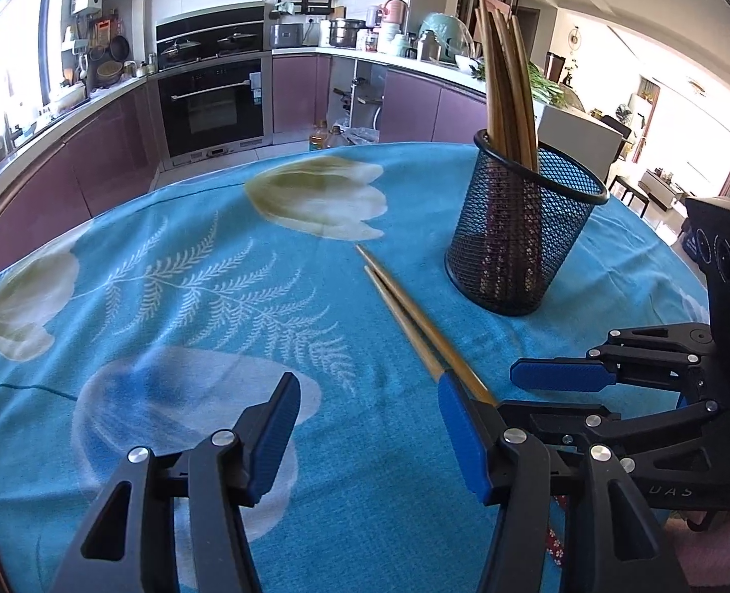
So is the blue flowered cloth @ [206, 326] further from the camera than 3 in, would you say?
Yes.

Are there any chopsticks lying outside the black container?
Yes, there are.

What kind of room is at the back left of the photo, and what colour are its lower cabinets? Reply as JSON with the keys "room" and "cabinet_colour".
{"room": "kitchen", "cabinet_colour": "purple"}

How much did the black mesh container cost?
The photo doesn't show what the container cost, so I can't tell.

